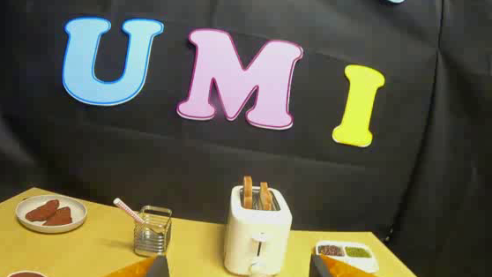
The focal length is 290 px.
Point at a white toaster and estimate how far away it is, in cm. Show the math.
Location: (256, 241)
Endpoints: (225, 227), (288, 235)
Size in the image = sqrt((288 - 225)^2 + (235 - 227)^2) = 64 px
True size: about 11.8 cm
Depth = focal length * true size / size in the image = 290 * 11.8 / 64 = 53.5 cm
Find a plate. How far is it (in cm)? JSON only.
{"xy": [36, 201], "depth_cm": 62.3}
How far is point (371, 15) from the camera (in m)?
0.824
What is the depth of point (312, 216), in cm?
87.3
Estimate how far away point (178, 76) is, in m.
0.762
